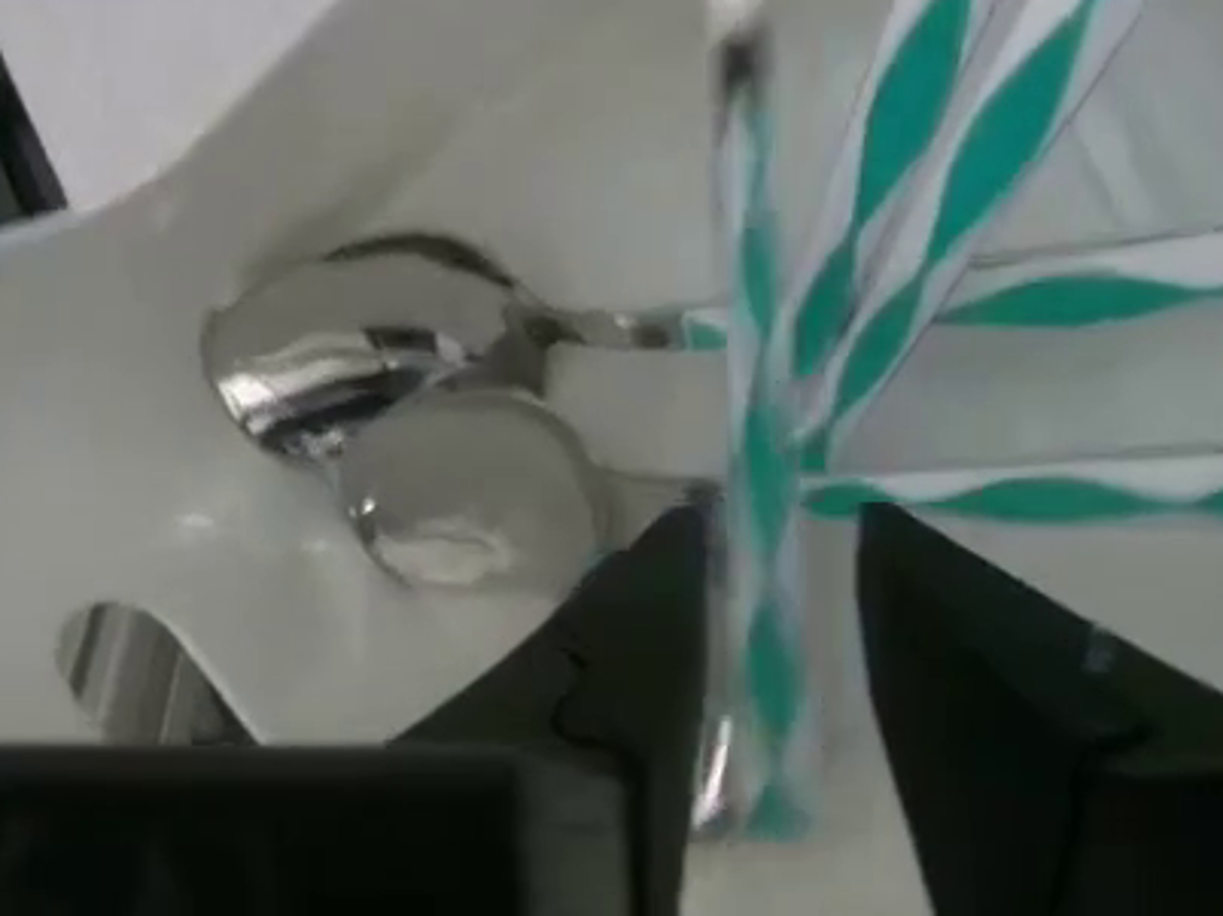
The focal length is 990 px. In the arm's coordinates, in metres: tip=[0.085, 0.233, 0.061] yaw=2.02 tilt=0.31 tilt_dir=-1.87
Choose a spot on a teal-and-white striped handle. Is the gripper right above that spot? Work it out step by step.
Teal-and-white striped handle: at (752, 479)
Where the gripper would land: (813, 464)
Error right in the image ≈ -0.008 m
Error up in the image ≈ -0.001 m
Image right, in the arm's axes = (cos(yaw), sin(yaw)) = (cos(2.02), sin(2.02)) = (-0.434, 0.901)
Image up, in the arm's axes = (-sin(yaw), cos(yaw)) = (-0.901, -0.434)
Move = error right · image right + error up · image up = -0.008 · (-0.434, 0.901) + (-0.001) · (-0.901, -0.434) = (0.004, -0.007) m
Target = tip + move = (0.085, 0.233) + (0.004, -0.007) = (0.089, 0.226) m
Distance to move = √(0.004² + (-0.007)²) = 0.008 m
Lined up (within 0.02 m)? 0.008 < 0.02, so yes
